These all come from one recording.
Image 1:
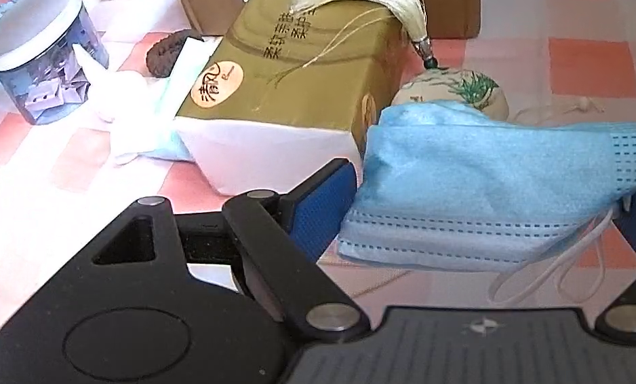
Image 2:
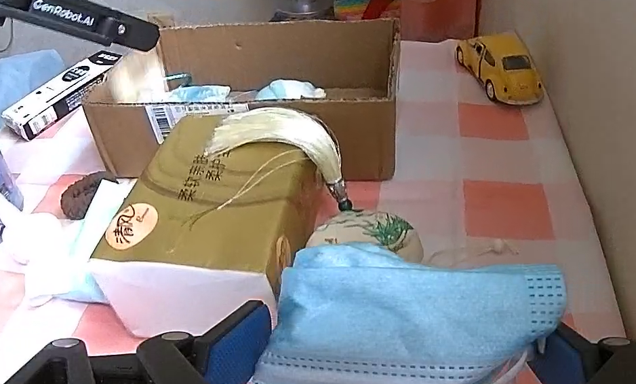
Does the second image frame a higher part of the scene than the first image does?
Yes.
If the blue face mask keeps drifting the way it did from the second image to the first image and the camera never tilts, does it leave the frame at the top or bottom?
Top.
